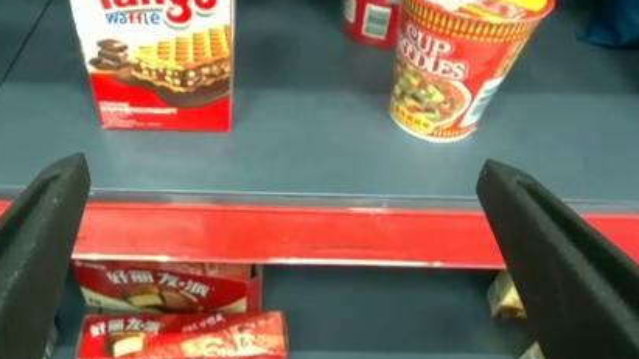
Operator: depth check: point (378,89) beyond point (202,278)?
Robot: no
Operator: Give an estimate of the distance between point (238,303) and point (182,66).
Robot: 16.3 inches
Operator: From the camera's point of view, which is nearer: point (204,319) or point (182,66)?
Robot: point (182,66)
Operator: Which is farther out, point (41,94) or point (238,303)?
Robot: point (238,303)
Operator: Camera-to-point (142,90) range?
Robot: 13.4 inches
